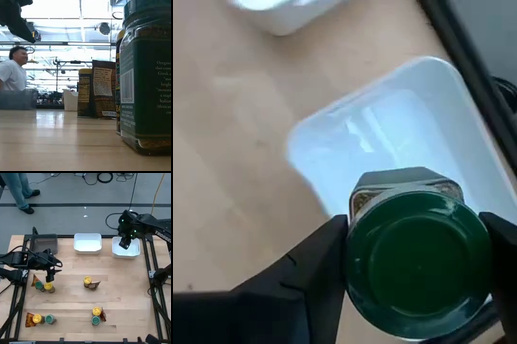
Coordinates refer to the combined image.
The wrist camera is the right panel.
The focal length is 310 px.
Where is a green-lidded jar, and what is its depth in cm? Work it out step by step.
Location: (417, 260)
Opposite edges: (345, 253), (491, 253)
Span in the image = 491 - 345 = 146 px
Actual span: about 4.1 cm
Depth = focal length * actual span / span in the image = 310 * 4.1 / 146 = 8.7 cm
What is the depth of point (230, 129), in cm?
28.3
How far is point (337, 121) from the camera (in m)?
0.292
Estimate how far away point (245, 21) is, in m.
0.276
